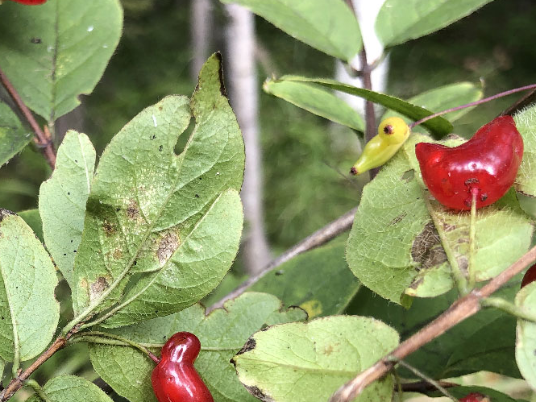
**Determine whether the thin twig at (x=293, y=251) or the glossy red berry at (x=473, y=165) is closer to the camera.**
glossy red berry

**distance the thin twig at (x=293, y=251) and the glossy red berry at (x=473, y=165)
Answer in mm. Roughly is fine.**
54

**Camera distance of the surface at (x=197, y=235), in mm? Roughly is fine.**
121

**Is the surface at (x=156, y=188) more distant from the camera than 66 millimeters?**
yes

**Please report the distance between the lens and the surface at (x=154, y=331). Answer in mm. Roughly is fine.**
131

**Please estimate how far the surface at (x=434, y=264) lies from the surface at (x=154, y=331). Answer in mm. Roughly is fine.**
35

**what depth is the surface at (x=434, y=264) at
Answer in mm. Roughly is fine.**
121

